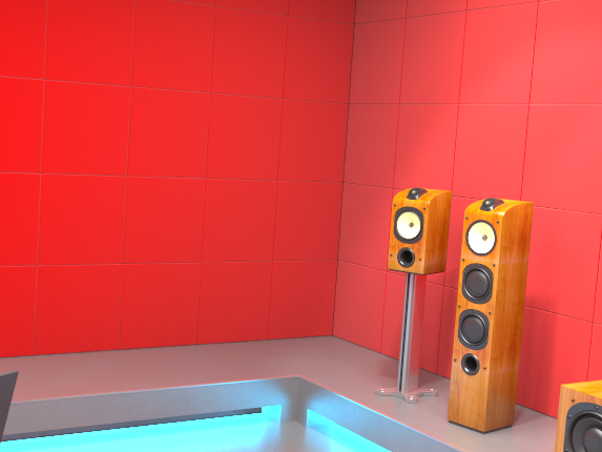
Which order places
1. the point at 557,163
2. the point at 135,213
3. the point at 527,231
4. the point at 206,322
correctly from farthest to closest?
the point at 206,322 → the point at 135,213 → the point at 557,163 → the point at 527,231

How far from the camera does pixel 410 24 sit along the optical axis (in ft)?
18.0

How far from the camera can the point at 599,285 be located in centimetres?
439

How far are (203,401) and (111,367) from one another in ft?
1.83

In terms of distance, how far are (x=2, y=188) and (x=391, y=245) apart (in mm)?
2043

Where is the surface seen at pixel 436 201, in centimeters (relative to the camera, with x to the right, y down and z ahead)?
(66, -12, 464)

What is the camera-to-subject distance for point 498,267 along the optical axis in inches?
164

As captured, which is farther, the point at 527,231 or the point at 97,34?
the point at 97,34

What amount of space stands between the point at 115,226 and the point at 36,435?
4.20 feet

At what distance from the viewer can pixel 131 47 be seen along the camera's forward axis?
5.12 m

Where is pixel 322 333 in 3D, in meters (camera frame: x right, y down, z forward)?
(0.13, 0.70, 6.07)

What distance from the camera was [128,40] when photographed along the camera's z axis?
201 inches

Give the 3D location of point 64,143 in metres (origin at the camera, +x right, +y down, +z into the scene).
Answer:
(-1.28, -0.45, 4.96)

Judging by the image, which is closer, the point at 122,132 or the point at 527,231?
the point at 527,231

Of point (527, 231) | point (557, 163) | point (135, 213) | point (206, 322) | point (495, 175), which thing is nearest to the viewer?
point (527, 231)

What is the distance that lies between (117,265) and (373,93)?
1891 mm

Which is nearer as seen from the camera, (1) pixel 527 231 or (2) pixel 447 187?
(1) pixel 527 231

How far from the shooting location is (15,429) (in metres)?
4.17

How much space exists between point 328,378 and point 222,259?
105cm

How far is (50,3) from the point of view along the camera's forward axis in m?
4.84

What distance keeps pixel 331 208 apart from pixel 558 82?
184 centimetres

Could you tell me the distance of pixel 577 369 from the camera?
4.49 m

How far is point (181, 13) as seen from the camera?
526cm
